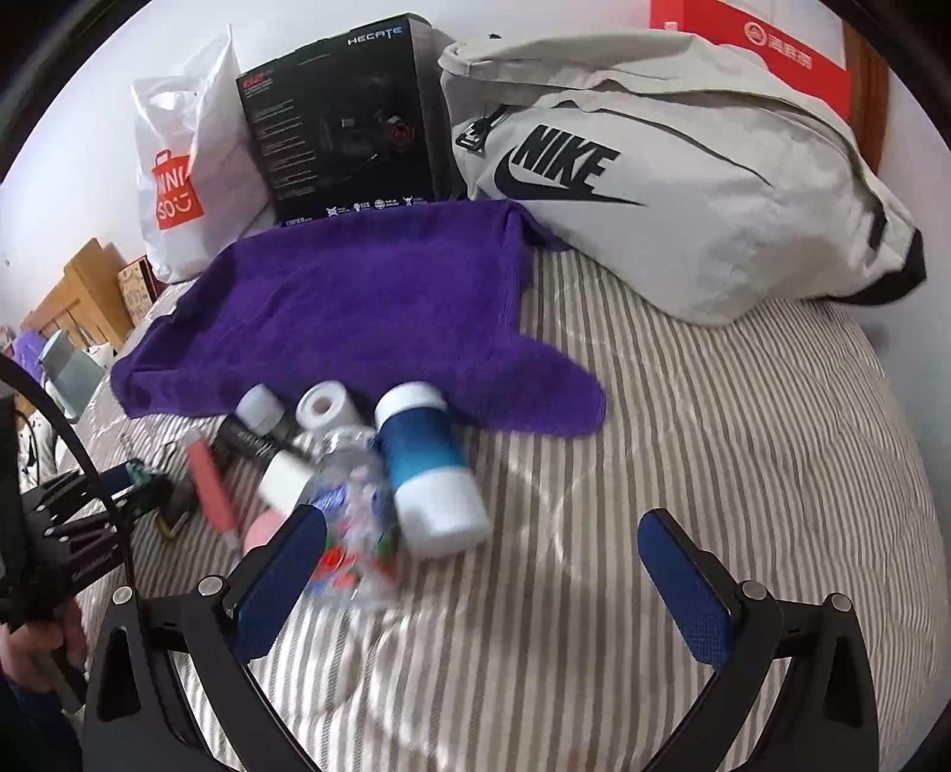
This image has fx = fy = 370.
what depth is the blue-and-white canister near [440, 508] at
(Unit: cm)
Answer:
The blue-and-white canister near [440, 508] sits about 13.5 cm away.
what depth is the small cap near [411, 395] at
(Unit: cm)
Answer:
The small cap near [411, 395] sits about 16.7 cm away.
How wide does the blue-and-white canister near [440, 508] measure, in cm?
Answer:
Approximately 3.2 cm.
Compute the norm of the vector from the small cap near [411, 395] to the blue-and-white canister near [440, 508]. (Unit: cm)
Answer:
Close to 5.7 cm.
